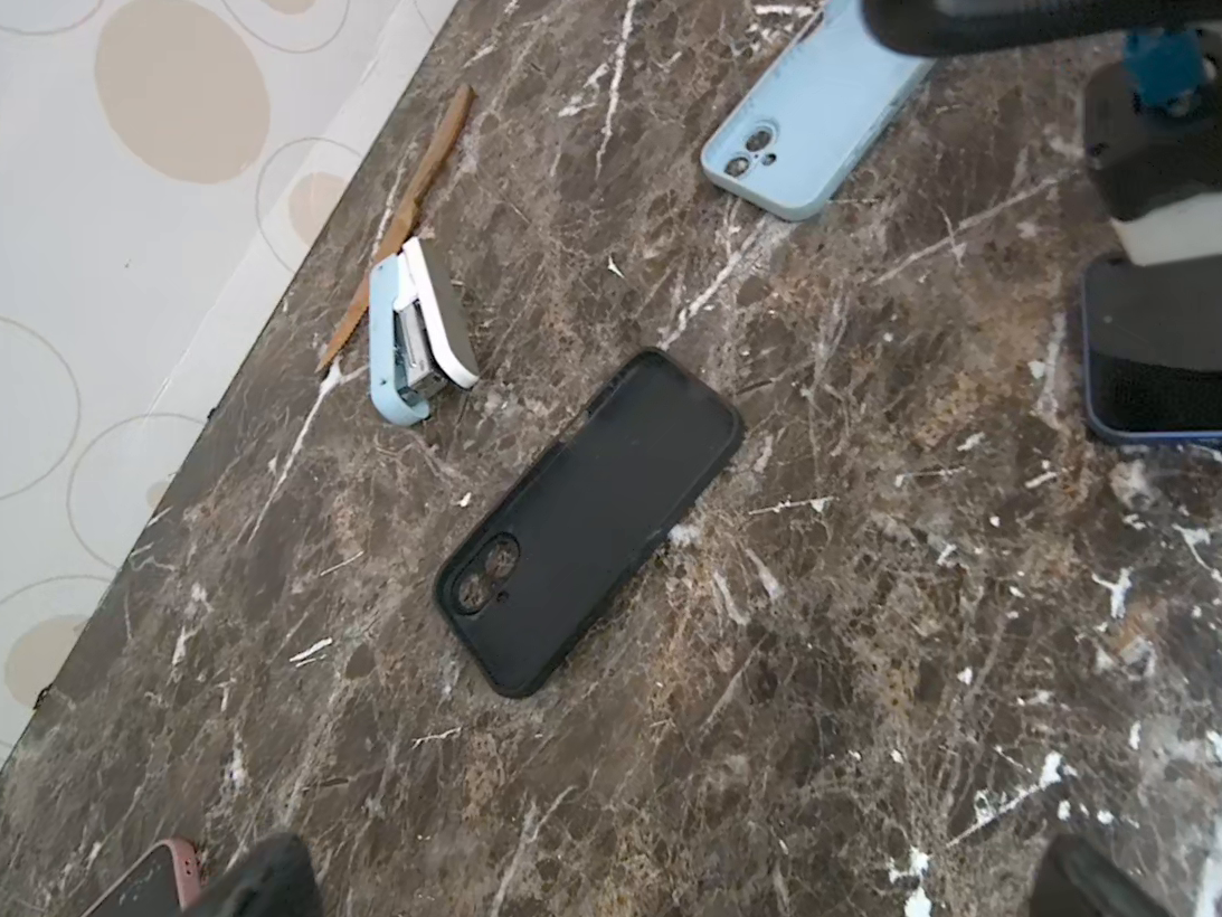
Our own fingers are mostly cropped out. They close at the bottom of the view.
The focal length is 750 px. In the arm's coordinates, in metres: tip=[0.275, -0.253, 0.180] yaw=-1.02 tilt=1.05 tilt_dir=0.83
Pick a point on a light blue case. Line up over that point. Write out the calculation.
Light blue case: pixel (821, 104)
Spot straight below the gripper: (904, 894)
Offset right in the picture ≈ 0.011 m, ignoring height (the point only appears left of the landing spot because of the viewpoint)
Offset up in the picture ≈ 0.322 m
Picture right, in the arm's axes = (cos(yaw), sin(yaw)) = (cos(-1.02), sin(-1.02)) = (0.523, -0.852)
Picture up, in the arm's axes = (-sin(yaw), cos(yaw)) = (0.852, 0.523)
Move = offset right · picture right + offset up · picture up = 0.011 · (0.523, -0.852) + 0.322 · (0.852, 0.523) = (0.280, 0.159) m
New position = tip + move = (0.275, -0.253) + (0.280, 0.159) = (0.555, -0.094) m
Distance to move = √(0.280² + 0.159²) = 0.322 m
Lined up before the move (within 0.02 m)? 0.322 ≥ 0.02, so no
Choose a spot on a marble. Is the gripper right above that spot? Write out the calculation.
Marble: pixel (679, 878)
Spot straight below the gripper: (904, 894)
Offset right in the picture ≈ -0.075 m
Offset up in the picture ≈ 0.005 m
Picture right, in the arm's axes = (cos(yaw), sin(yaw)) = (cos(-1.02), sin(-1.02)) = (0.523, -0.852)
Picture up, in the arm's axes = (-sin(yaw), cos(yaw)) = (0.852, 0.523)
Move = offset right · picture right + offset up · picture up = -0.075 · (0.523, -0.852) + 0.005 · (0.852, 0.523) = (-0.035, 0.067) m
New position = tip + move = (0.275, -0.253) + (-0.035, 0.067) = (0.240, -0.186) m
Distance to move = √((-0.035)² + 0.067²) = 0.076 m
Lined up (within 0.02 m)? 0.076 ≥ 0.02, so no
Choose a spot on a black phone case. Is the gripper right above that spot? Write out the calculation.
Black phone case: pixel (612, 487)
Spot straight below the gripper: (904, 894)
Offset right in the picture ≈ -0.104 m
Offset up in the picture ≈ 0.148 m
Picture right, in the arm's axes = (cos(yaw), sin(yaw)) = (cos(-1.02), sin(-1.02)) = (0.523, -0.852)
Picture up, in the arm's axes = (-sin(yaw), cos(yaw)) = (0.852, 0.523)
Move = offset right · picture right + offset up · picture up = -0.104 · (0.523, -0.852) + 0.148 · (0.852, 0.523) = (0.072, 0.166) m
New position = tip + move = (0.275, -0.253) + (0.072, 0.166) = (0.347, -0.087) m
Distance to move = √(0.072² + 0.166²) = 0.181 m
Lined up (within 0.02 m)? 0.181 ≥ 0.02, so no
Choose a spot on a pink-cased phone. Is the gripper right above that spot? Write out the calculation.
Pink-cased phone: pixel (157, 887)
Spot straight below the gripper: (904, 894)
Offset right in the picture ≈ -0.337 m
Offset up in the picture ≈ 0.005 m
Picture right, in the arm's axes = (cos(yaw), sin(yaw)) = (cos(-1.02), sin(-1.02)) = (0.523, -0.852)
Picture up, in the arm's axes = (-sin(yaw), cos(yaw)) = (0.852, 0.523)
Move = offset right · picture right + offset up · picture up = -0.337 · (0.523, -0.852) + 0.005 · (0.852, 0.523) = (-0.172, 0.290) m
New position = tip + move = (0.275, -0.253) + (-0.172, 0.290) = (0.103, 0.037) m
Distance to move = √((-0.172)² + 0.290²) = 0.337 m
Lined up (within 0.02 m)? 0.337 ≥ 0.02, so no
